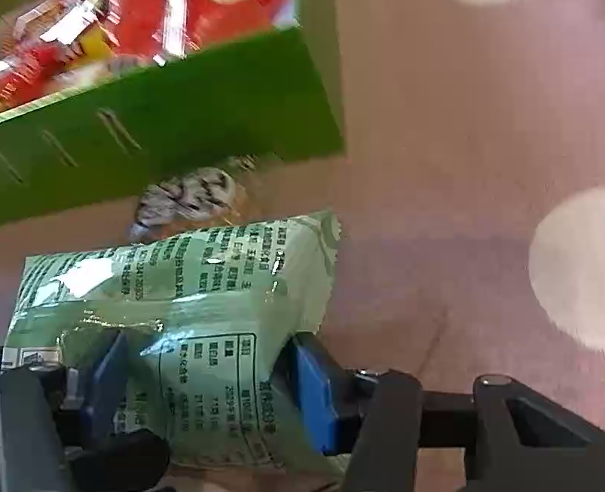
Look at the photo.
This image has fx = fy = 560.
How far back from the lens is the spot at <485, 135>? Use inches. About 9.0in from the camera.
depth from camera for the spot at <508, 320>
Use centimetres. Around 18.2cm.
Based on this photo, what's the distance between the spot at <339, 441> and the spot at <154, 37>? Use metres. Just about 0.230m.
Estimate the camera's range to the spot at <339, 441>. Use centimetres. Its depth is about 9.7cm.
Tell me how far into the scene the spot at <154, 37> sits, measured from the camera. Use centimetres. 26.0cm.
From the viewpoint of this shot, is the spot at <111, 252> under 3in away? no
